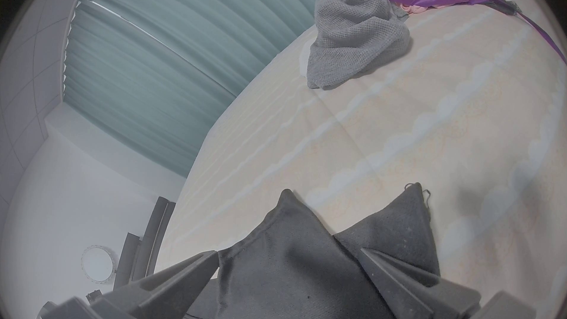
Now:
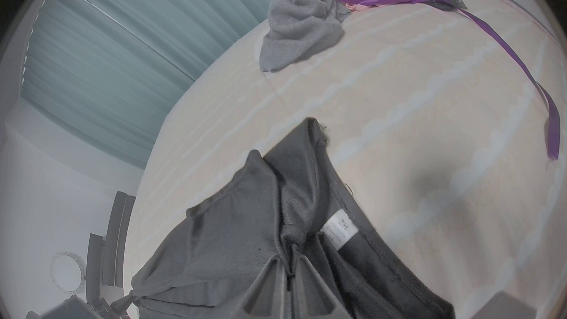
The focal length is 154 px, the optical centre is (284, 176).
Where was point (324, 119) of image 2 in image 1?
[420, 174]
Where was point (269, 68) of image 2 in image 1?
[320, 84]
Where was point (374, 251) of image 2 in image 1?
moved
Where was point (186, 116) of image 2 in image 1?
[226, 135]
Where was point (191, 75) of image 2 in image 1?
[232, 91]
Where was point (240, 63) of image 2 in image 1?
[282, 78]
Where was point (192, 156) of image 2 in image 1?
[229, 186]
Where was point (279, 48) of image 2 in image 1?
[332, 59]
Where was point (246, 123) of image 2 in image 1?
[296, 158]
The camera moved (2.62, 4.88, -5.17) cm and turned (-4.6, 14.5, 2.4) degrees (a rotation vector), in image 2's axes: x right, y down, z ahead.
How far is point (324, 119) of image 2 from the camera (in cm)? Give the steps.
In image 1: (420, 174)
Lens distortion: too large to triangulate
Estimated depth ≈ 15.5 cm
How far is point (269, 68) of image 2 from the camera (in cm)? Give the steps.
In image 1: (320, 84)
Lens distortion: too large to triangulate
Estimated depth ≈ 25.6 cm
